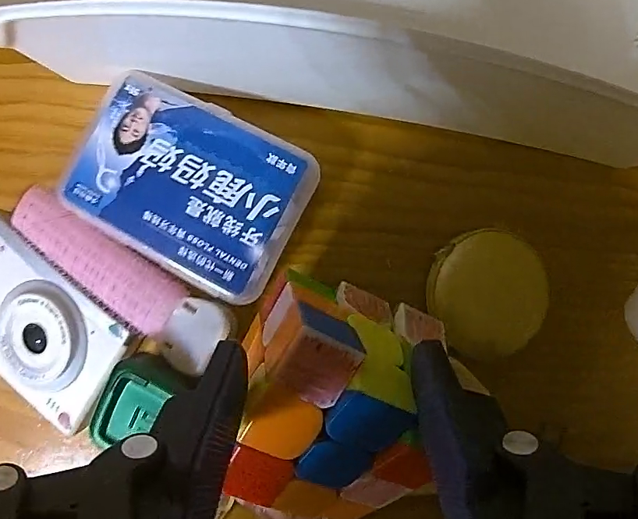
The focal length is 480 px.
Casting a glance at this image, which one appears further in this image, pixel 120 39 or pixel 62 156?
pixel 62 156

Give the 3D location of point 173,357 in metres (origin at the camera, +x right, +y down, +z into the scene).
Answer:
(-0.052, 0.036, 0.165)

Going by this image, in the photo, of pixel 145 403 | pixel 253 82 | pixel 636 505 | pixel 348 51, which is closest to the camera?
pixel 636 505

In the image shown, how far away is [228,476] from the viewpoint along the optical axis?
0.375 ft

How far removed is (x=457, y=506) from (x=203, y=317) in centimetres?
11.5

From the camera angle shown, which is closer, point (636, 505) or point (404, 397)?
point (636, 505)

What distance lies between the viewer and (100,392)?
0.172 metres

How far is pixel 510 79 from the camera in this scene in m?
0.127

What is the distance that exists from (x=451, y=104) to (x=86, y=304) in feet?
0.511

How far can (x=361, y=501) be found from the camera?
0.394 feet

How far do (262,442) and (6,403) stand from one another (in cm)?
15.6

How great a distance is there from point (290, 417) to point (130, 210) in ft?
0.314

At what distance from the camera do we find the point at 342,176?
0.648ft

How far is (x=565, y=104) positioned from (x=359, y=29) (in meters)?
0.074

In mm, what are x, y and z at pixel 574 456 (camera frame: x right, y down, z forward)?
(125, 99, 198)

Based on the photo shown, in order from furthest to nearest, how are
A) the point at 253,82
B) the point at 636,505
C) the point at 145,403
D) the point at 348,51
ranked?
the point at 253,82 → the point at 145,403 → the point at 348,51 → the point at 636,505

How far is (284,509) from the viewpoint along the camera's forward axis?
119 mm

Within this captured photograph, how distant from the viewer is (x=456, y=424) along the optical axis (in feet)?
0.278

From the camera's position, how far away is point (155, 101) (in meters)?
0.161

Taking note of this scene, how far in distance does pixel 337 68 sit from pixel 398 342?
0.086 m

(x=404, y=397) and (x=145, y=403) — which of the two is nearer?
(x=404, y=397)

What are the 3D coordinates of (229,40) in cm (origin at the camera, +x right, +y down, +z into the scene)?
(-2.7, -6.5, 13.0)

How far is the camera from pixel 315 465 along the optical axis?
4.45 inches
